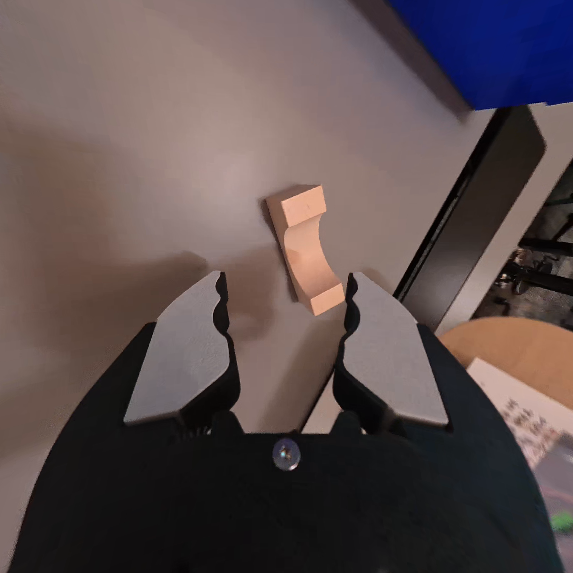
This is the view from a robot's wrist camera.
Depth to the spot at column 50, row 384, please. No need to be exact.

The spot at column 50, row 384 has a depth from the camera of 0.15 meters.

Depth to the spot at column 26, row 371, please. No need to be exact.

The spot at column 26, row 371 has a depth from the camera of 0.15 meters.

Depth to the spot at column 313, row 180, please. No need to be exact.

The spot at column 313, row 180 has a depth from the camera of 0.18 meters.

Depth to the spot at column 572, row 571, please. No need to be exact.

The spot at column 572, row 571 has a depth from the camera of 0.12 meters.

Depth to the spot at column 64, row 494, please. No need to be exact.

The spot at column 64, row 494 has a depth from the camera of 0.05 meters.

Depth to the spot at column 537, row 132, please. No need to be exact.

The spot at column 537, row 132 has a depth from the camera of 0.26 meters.

